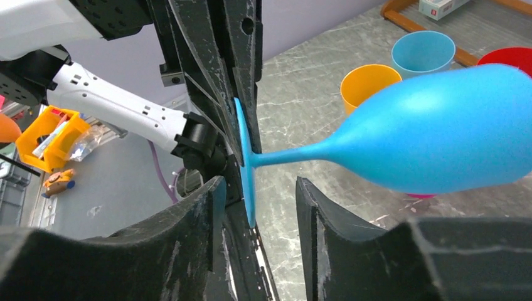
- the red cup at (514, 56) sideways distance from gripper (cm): right by 32.2
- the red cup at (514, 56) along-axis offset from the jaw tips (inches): 9.3
